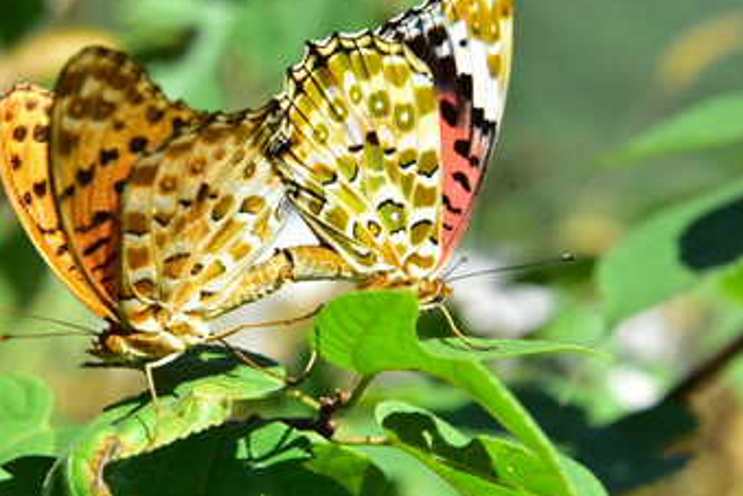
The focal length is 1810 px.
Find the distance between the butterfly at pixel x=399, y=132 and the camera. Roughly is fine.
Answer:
Around 24 cm.
